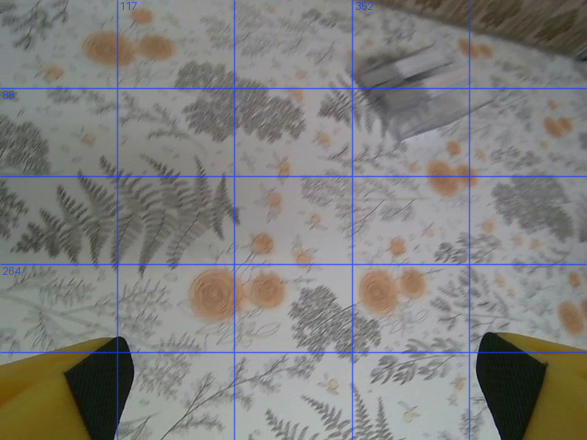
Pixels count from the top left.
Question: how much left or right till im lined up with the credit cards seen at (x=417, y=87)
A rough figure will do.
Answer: Should be 0.12 meters right.

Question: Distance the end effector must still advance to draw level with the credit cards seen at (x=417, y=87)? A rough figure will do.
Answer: Approx. 0.32 meters.

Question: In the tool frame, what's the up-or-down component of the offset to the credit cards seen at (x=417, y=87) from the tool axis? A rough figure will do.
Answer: Roughly 0.04 meters up.

